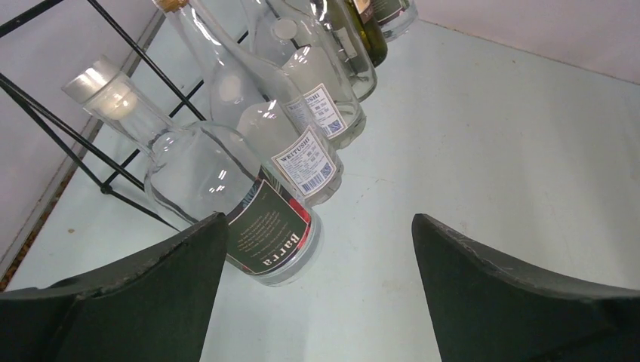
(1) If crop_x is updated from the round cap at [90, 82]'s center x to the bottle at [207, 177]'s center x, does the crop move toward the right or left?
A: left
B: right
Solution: B
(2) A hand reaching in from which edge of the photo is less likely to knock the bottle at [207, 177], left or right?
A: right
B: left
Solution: A
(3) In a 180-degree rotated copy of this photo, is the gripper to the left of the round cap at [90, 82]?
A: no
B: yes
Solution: B
